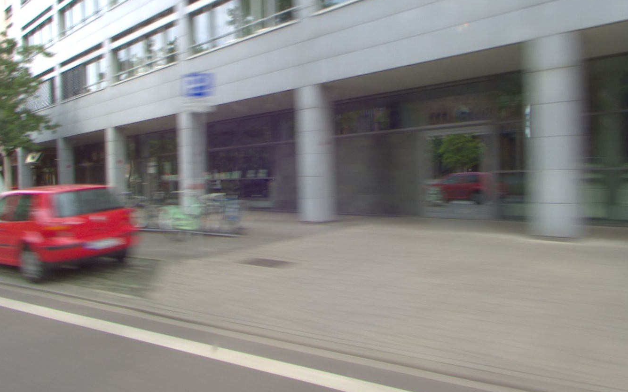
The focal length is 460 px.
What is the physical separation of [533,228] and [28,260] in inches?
397

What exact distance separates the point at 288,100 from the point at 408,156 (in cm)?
417

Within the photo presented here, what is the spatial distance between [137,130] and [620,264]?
2024 cm

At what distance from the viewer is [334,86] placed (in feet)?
41.8

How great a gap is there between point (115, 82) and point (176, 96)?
17.8 feet

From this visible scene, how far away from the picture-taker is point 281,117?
1882 centimetres

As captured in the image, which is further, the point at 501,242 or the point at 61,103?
the point at 61,103

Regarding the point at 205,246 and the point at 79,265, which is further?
the point at 205,246

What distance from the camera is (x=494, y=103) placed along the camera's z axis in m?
12.1

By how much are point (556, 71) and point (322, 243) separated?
5.32 meters

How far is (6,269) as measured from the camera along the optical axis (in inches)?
313

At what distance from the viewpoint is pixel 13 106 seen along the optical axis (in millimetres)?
19403

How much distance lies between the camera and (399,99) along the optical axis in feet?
51.0

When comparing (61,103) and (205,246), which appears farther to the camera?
(61,103)

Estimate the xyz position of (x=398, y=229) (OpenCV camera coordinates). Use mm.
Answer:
(1985, 750, 11066)

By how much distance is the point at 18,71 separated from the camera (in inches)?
788

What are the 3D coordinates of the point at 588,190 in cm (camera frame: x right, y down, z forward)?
(613, -13, 1080)

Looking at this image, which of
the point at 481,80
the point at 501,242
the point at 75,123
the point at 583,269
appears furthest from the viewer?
the point at 75,123

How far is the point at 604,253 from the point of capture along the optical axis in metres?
7.85

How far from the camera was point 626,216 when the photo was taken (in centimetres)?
1053

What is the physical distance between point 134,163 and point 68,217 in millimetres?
20447

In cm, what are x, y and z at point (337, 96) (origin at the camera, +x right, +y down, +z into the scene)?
(73, -299, 1440)

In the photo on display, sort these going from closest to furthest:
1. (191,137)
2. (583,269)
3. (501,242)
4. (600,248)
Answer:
(583,269), (600,248), (501,242), (191,137)
